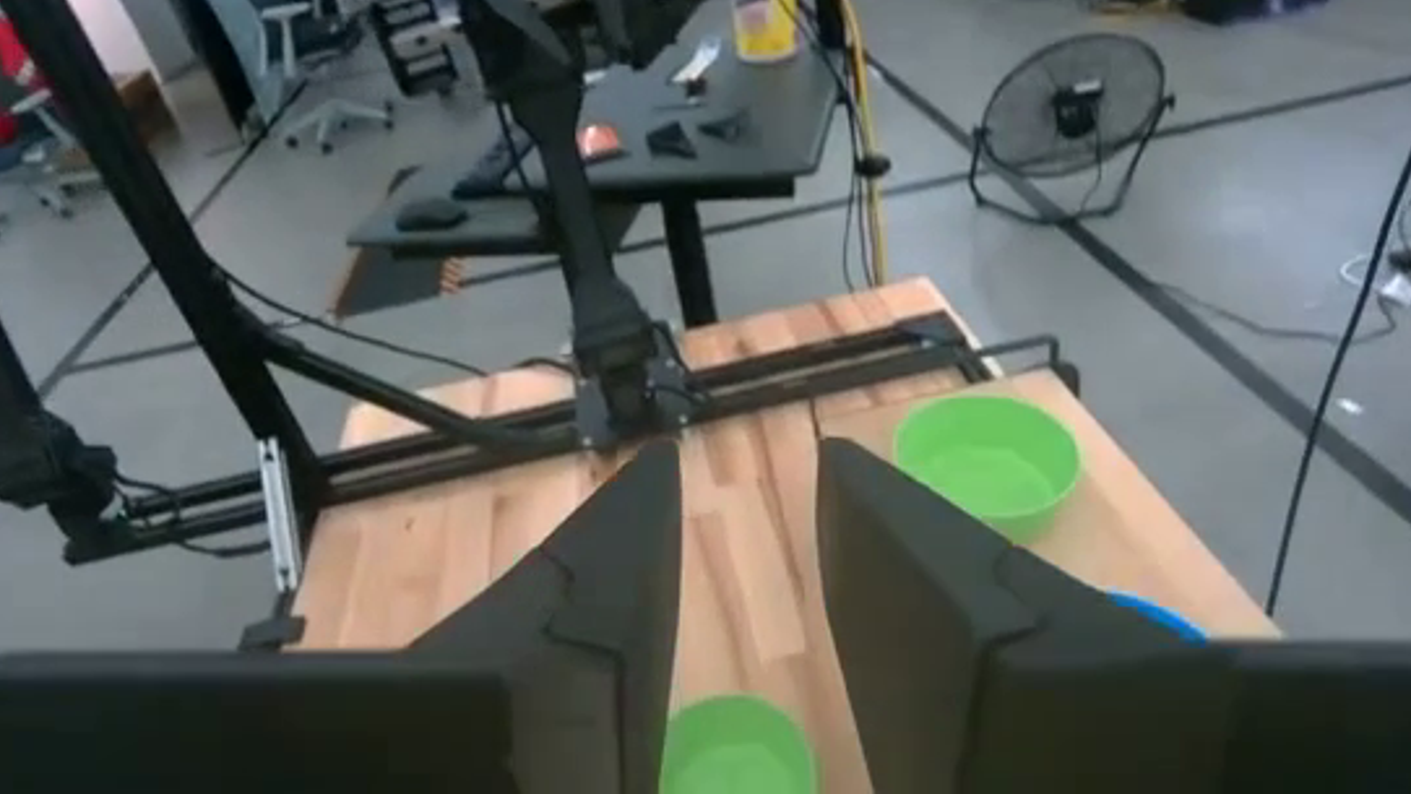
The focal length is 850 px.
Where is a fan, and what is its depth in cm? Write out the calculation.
Pixel: (1081, 102)
Opposite edges: (1019, 220), (1117, 33)
Span in the image = √((1117 - 1019)² + (220 - 33)²) = 211 px
Real span ≈ 61.7 cm
Depth = focal length × real span / span in the image = 850 × 61.7 / 211 = 248.6 cm
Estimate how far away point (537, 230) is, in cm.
126.9
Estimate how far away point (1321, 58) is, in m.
3.299
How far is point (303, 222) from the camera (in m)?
3.761
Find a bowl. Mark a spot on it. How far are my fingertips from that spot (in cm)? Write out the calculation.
Where the fingertips would meet: pixel (755, 474), depth ≈ 10.9 cm
Bowl: pixel (982, 446), depth ≈ 59.4 cm
Forward = object depth - fingertip depth = 59.4 - 10.9 = 48.5 cm
Right of the fingertips ≈ 20.8 cm
Down from the fingertips ≈ 6.4 cm
Distance = √(forward² + right² + down²) = √(48.5² + 20.8² + 6.4²) = 53.2 cm
